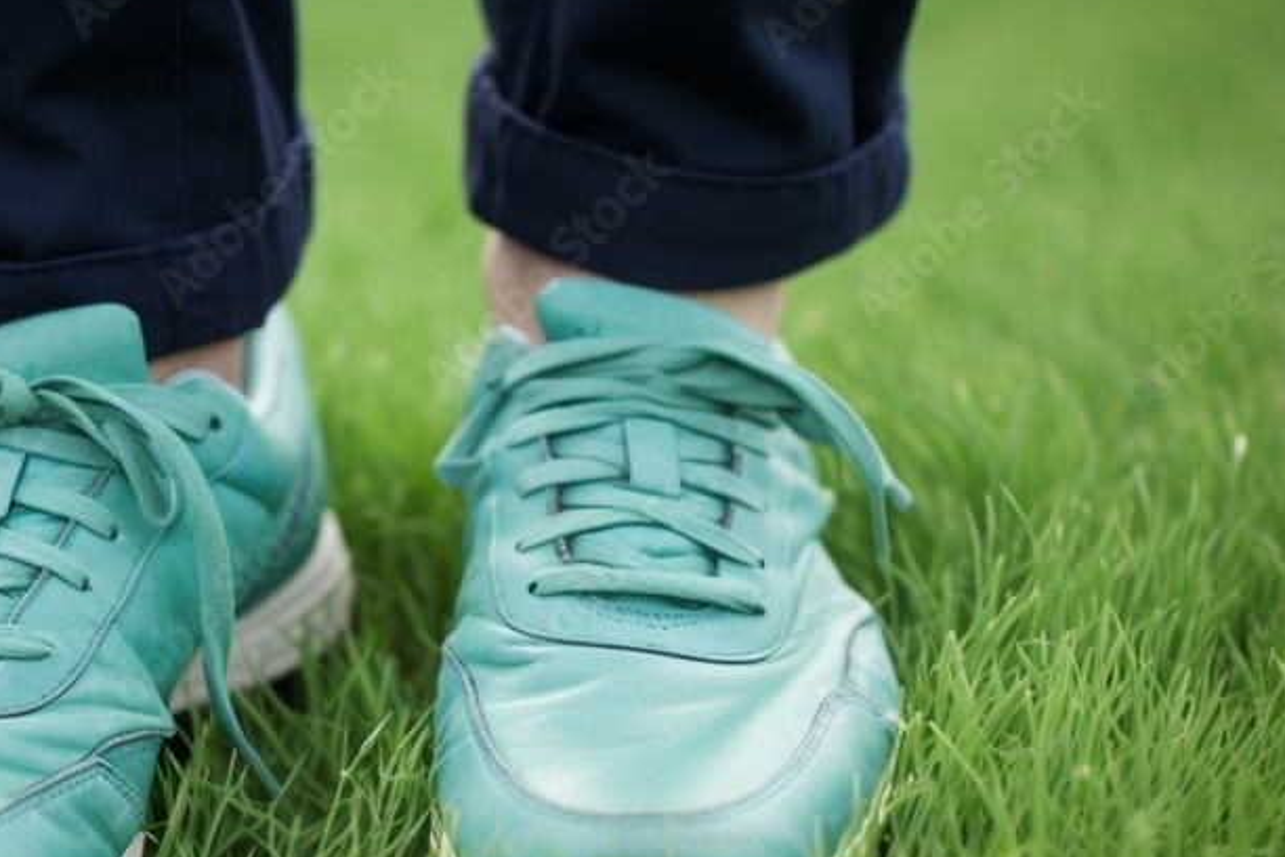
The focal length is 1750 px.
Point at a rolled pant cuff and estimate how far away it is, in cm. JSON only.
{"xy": [670, 204], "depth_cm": 42.9}
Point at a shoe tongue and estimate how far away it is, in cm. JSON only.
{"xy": [5, 469], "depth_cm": 40.0}
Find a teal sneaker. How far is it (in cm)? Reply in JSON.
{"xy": [7, 648], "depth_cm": 37.1}
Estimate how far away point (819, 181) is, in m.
0.435
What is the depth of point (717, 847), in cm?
33.4
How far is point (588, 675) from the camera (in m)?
0.371
